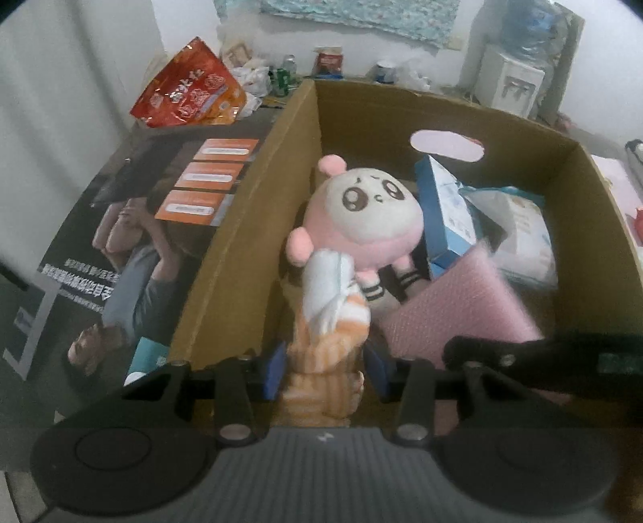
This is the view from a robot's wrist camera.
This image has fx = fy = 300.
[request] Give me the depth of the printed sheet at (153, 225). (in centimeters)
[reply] The depth is 35.7 cm.
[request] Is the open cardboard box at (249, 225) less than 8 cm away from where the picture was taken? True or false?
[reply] false
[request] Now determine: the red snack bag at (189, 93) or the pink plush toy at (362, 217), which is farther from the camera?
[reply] the red snack bag
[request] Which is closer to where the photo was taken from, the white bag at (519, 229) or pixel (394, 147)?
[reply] Should be the white bag at (519, 229).
